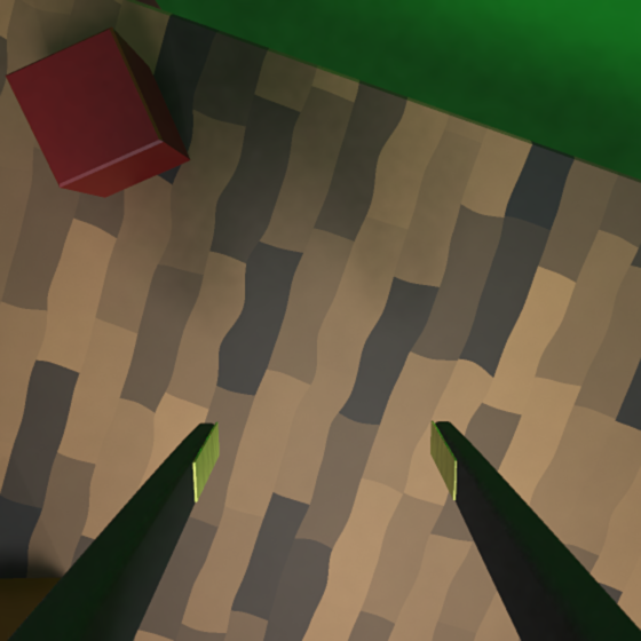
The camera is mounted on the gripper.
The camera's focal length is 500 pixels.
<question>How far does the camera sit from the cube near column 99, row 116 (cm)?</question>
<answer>Looks like 19.2 cm.</answer>
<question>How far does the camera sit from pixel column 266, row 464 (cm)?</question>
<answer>Looks like 26.2 cm.</answer>
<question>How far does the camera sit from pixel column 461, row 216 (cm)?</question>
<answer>Looks like 24.4 cm.</answer>
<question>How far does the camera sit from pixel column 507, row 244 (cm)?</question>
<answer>Looks like 24.6 cm.</answer>
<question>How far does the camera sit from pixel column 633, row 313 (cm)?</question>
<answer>Looks like 25.2 cm.</answer>
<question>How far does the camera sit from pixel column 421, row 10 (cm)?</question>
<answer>Looks like 53.0 cm.</answer>
